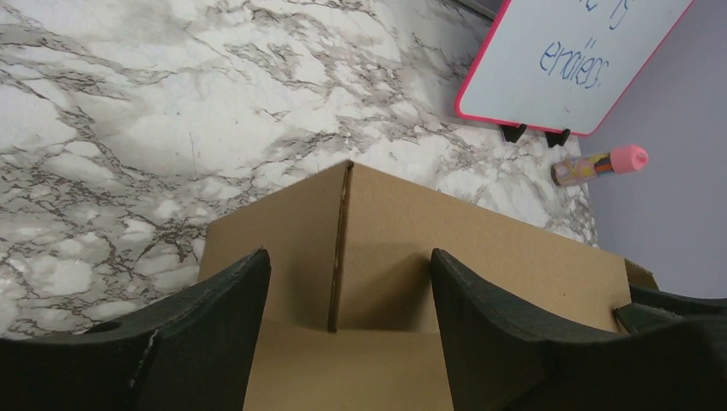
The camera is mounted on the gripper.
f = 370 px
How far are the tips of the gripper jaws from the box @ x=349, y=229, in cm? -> 2.3
